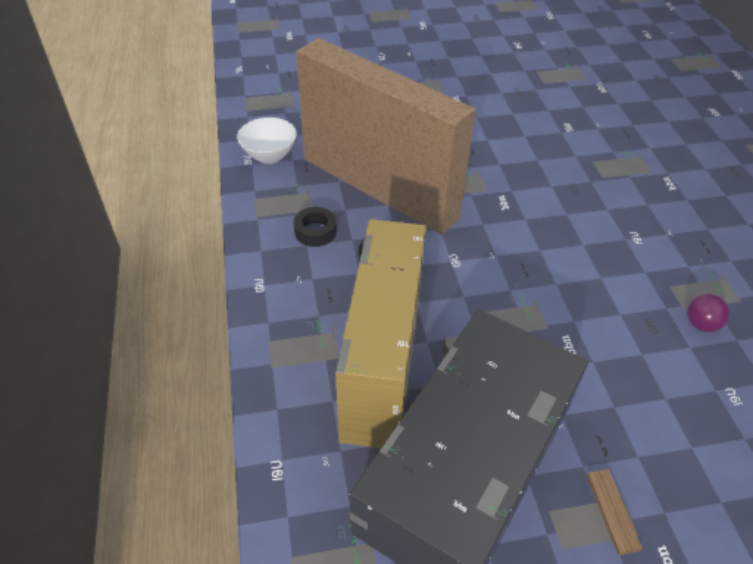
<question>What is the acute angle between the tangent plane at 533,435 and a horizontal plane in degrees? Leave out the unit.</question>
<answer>0</answer>
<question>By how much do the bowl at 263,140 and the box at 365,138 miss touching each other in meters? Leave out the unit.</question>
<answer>0.010</answer>
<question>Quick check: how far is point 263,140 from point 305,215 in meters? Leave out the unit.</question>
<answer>0.179</answer>
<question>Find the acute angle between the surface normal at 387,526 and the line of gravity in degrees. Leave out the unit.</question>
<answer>89</answer>
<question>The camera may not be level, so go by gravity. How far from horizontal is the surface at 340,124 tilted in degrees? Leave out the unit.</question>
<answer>90</answer>
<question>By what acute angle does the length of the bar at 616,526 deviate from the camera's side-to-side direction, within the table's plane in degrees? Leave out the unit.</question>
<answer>80</answer>
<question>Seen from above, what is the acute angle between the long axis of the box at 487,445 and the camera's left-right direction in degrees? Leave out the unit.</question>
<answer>58</answer>
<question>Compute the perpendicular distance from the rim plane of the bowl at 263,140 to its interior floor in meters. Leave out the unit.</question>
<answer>0.031</answer>
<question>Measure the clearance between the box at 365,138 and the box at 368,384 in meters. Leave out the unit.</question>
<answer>0.115</answer>
